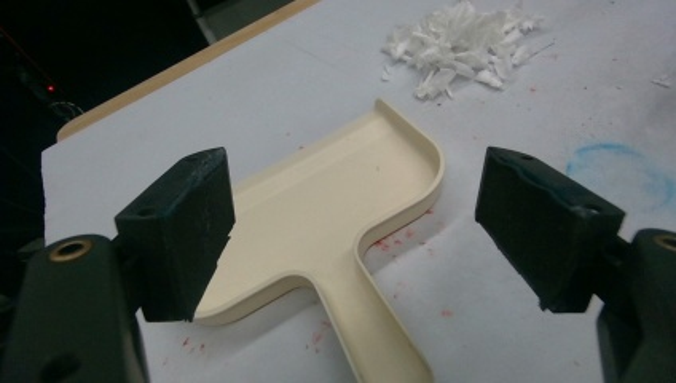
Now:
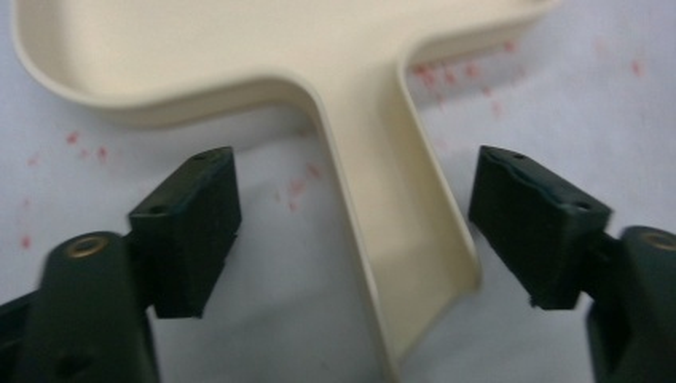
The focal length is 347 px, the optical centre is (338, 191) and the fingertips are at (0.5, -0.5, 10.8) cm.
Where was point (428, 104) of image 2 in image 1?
[387, 261]
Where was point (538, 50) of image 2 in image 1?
[448, 207]
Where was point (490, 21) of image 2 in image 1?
[409, 203]
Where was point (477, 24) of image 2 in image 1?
[402, 207]
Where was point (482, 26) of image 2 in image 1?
[405, 207]
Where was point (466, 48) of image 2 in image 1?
[405, 222]
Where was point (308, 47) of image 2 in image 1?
[308, 249]
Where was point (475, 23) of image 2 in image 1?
[400, 207]
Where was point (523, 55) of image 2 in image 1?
[440, 213]
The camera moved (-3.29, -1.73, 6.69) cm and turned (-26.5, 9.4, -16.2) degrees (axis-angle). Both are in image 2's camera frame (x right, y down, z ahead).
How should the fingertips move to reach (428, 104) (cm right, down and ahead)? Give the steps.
Match in image 1: (387, 261)
Lens distortion: small
Corrected for the turn = (387, 261) rotated by (26.5, -9.4, 16.2) degrees = (331, 102)
Shift in x = 331 - 428 = -97 px
Pixels from centre = 331 - 338 = -7 px
Depth = (focal length × move right - pixels from centre × move ahead) / shift = (347 × (-3.29) - (-7) × 6.69) / (-97) = (-1141.63 - (-46.83)) / (-97) = -1094.8 / (-97) = 11.3 cm
Right of the camera = (x - centre x) × depth / focal length = (428 - 338) × 11.3 / 347 = 2.9 cm
Down from the camera = (y - centre y) × depth / focal length = (104 - 191) × 11.3 / 347 = -2.8 cm
From the fingertips = (right, down, depth) - fingertips = (2.9, -2.8, 11.3) - (0.5, -0.5, 10.8) = (2.4, -2.3, 0.5) cm
Is that point where the fingertips would close? no
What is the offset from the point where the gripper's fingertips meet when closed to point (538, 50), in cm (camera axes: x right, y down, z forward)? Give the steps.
Match in image 1: (448, 207)
Lens distortion: small
Corrected for the turn = (448, 207) rotated by (26.5, -9.4, 16.2) degrees = (408, 67)
Shift in x = 408 - 538 = -130 px
Pixels from centre = 408 - 338 = 70 px
Depth = (focal length × move right - pixels from centre × move ahead) / shift = (347 × (-3.29) - 70 × 6.69) / (-130) = (-1141.63 - 468.3) / (-130) = -1609.93 / (-130) = 12.4 cm
Right of the camera = (x - centre x) × depth / focal length = (538 - 338) × 12.4 / 347 = 7.1 cm
Down from the camera = (y - centre y) × depth / focal length = (50 - 191) × 12.4 / 347 = -5.0 cm
From the fingertips = (right, down, depth) - fingertips = (7.1, -5.0, 12.4) - (0.5, -0.5, 10.8) = (6.6, -4.5, 1.6) cm
Is that point where the fingertips would close? no
